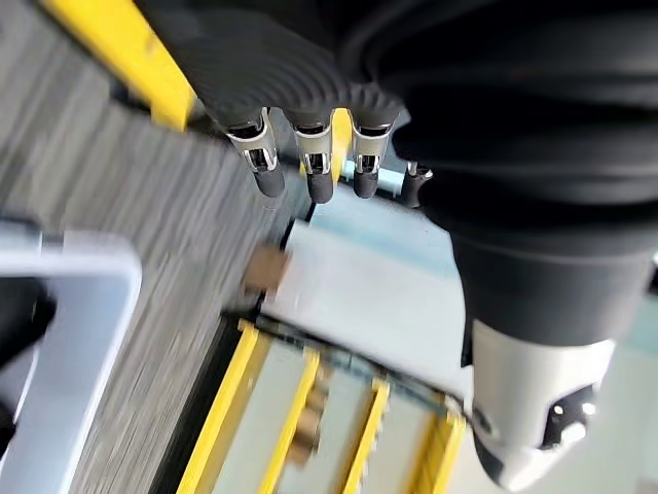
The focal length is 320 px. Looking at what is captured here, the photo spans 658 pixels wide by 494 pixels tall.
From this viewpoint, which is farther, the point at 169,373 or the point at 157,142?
the point at 169,373

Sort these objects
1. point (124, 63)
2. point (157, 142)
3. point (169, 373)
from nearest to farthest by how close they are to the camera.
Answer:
1. point (124, 63)
2. point (157, 142)
3. point (169, 373)

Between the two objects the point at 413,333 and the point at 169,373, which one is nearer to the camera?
the point at 169,373

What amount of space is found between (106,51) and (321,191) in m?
0.55

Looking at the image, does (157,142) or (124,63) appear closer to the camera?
(124,63)

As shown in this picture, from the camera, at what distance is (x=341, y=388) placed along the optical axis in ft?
4.92

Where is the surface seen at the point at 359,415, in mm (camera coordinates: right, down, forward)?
(106, 684, 1473)

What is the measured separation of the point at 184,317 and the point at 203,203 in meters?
0.40

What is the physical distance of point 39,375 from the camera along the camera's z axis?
356 millimetres

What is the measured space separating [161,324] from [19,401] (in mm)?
698

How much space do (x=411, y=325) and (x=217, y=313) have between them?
93.8 cm

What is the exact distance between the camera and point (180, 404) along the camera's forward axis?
125.4cm

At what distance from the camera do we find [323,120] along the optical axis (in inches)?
5.39

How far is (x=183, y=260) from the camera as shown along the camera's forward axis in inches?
39.78

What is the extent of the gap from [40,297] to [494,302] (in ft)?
1.44

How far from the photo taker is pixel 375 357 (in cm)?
160.0

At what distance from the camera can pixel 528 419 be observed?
2.53 inches

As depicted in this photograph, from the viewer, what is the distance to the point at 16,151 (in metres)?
0.53

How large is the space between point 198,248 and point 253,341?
0.47m

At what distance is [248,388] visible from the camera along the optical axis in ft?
4.47

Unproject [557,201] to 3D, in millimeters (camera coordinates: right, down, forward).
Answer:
(34, -10, 49)

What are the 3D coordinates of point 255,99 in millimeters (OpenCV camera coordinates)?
(-23, -48, 92)

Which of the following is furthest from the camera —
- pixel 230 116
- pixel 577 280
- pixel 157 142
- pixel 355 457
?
pixel 355 457
